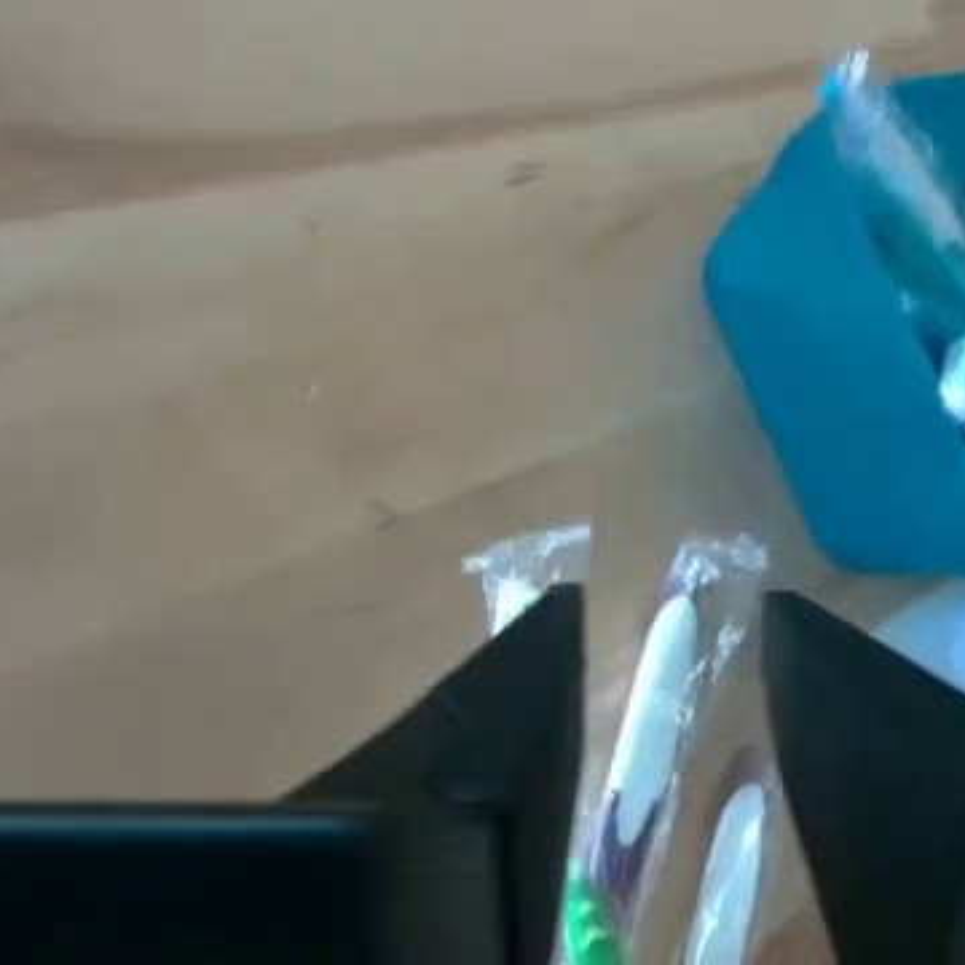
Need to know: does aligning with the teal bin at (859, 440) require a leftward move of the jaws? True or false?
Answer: false
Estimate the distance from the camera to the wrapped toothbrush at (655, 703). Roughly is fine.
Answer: approximately 21 cm
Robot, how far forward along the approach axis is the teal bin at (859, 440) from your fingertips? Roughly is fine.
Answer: approximately 11 cm
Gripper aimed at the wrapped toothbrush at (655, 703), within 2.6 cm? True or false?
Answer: false
